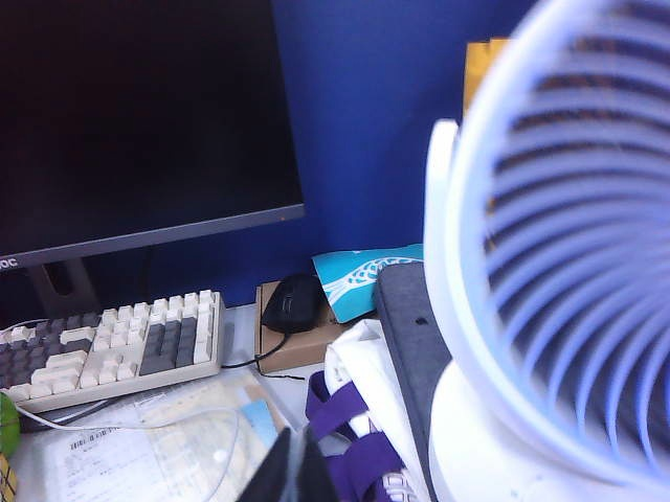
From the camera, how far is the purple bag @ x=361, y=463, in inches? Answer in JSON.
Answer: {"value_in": 14.2}
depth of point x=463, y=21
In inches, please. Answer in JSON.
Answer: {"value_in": 23.8}
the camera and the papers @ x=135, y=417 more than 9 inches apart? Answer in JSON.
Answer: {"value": true}
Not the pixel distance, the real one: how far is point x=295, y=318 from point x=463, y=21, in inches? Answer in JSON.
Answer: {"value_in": 16.8}
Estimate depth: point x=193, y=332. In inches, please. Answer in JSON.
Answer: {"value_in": 22.2}
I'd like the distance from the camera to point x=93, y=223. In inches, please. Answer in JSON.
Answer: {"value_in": 19.2}
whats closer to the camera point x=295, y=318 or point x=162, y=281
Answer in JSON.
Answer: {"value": "point x=295, y=318"}
